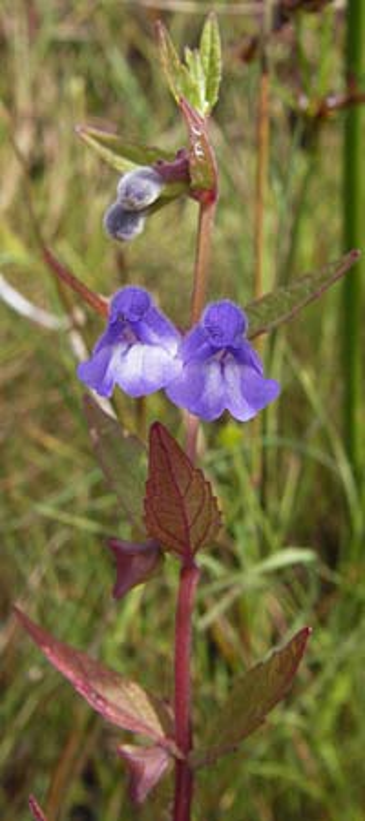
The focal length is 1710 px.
**Question:** Could you estimate how far the serrated green leaf near (252, 701) is from the camera?
**Answer:** 179 mm.

**Question:** How far into the scene is the reddish-tinged leaf near (104, 688), counting from the camera?
**Answer:** 185 mm.

**Question:** I'd like the distance from the camera to the flower pair near (179, 358).
**Answer:** 170 mm.

**Question:** Distance from camera: which is greater, the surface at (283, 303) or the surface at (316, 114)?
**Answer:** The surface at (316, 114).

**Question:** I want to know how far the surface at (125, 550) is from the surface at (316, 114).
**Answer:** 82 mm.

